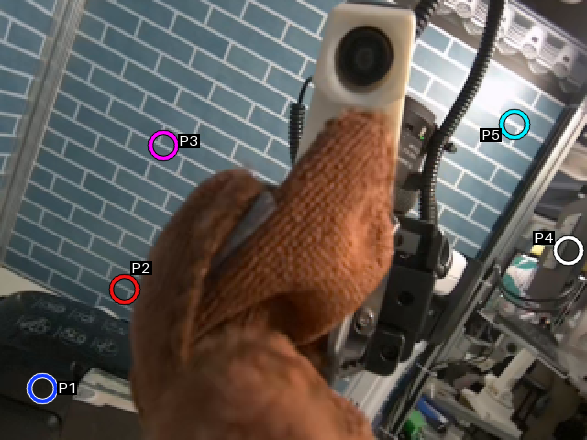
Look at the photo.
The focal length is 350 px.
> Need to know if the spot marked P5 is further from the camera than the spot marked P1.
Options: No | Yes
Yes
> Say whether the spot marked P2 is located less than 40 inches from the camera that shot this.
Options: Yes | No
Yes
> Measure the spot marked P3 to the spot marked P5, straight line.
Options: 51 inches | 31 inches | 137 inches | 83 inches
31 inches
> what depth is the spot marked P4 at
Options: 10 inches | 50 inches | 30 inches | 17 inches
30 inches
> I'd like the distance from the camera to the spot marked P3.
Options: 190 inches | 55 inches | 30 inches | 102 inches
30 inches
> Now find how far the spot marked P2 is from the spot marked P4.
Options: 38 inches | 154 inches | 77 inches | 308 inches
38 inches
